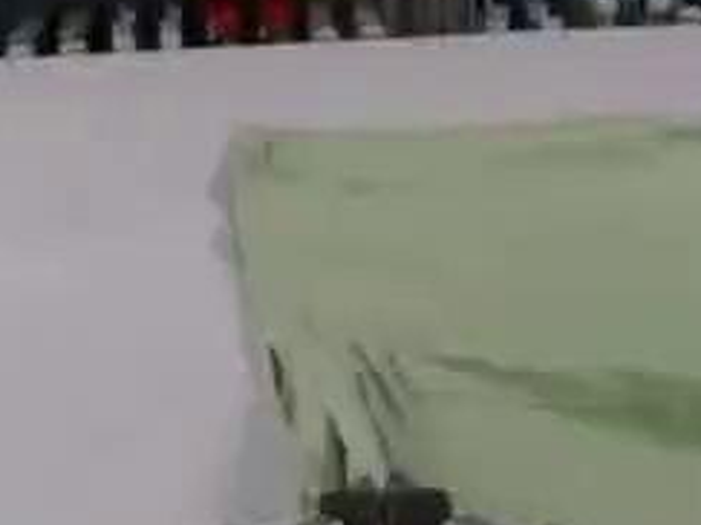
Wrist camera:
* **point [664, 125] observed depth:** 20 inches
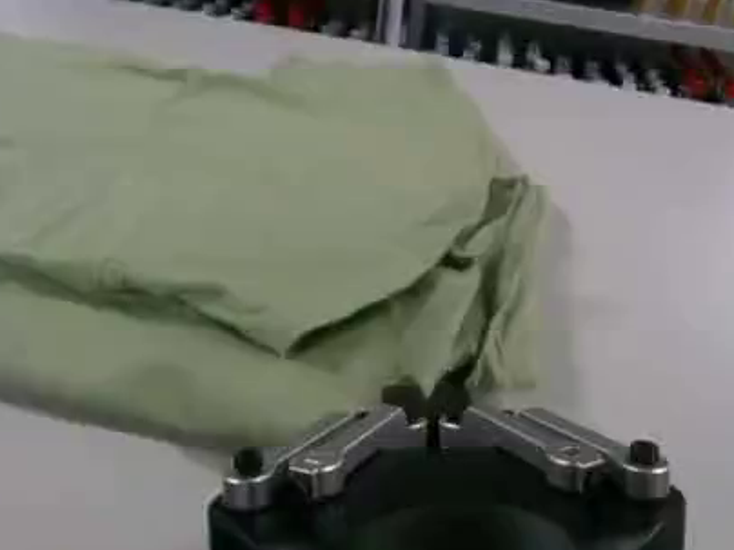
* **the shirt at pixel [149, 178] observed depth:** 15 inches
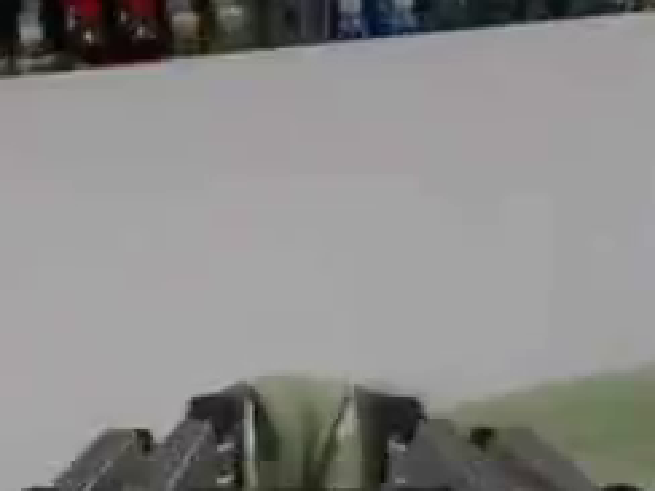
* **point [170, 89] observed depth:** 21 inches
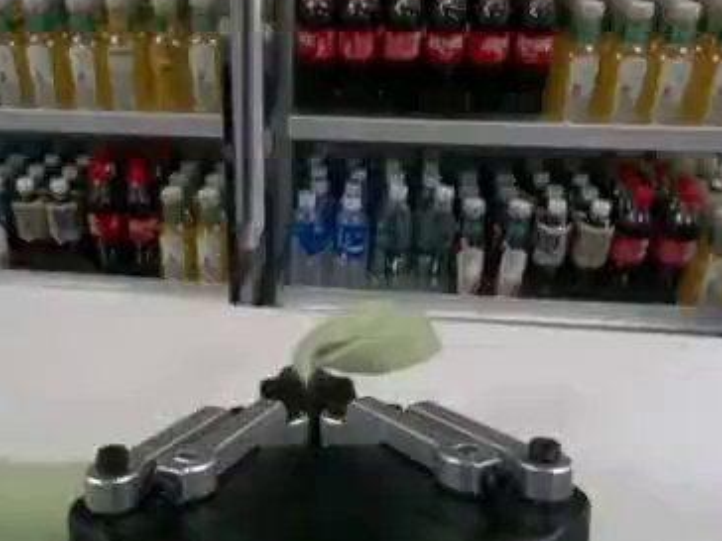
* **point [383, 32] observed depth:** 42 inches
